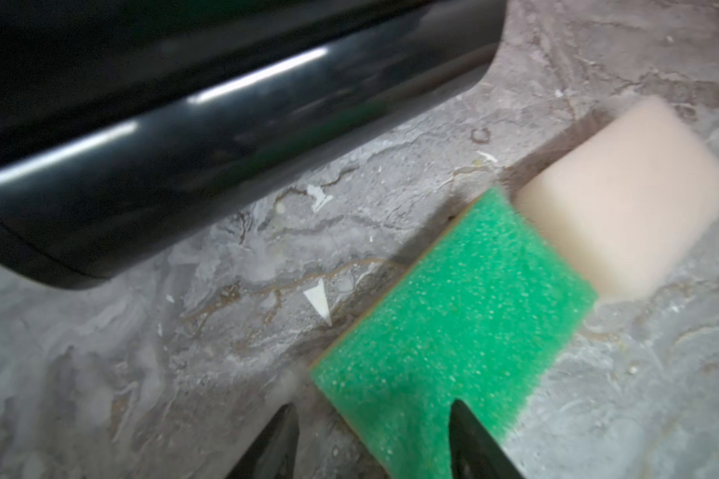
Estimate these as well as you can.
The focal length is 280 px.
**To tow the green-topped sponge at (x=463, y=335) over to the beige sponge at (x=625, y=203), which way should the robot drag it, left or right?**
right

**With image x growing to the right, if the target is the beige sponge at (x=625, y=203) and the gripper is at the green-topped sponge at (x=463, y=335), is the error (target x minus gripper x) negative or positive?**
positive

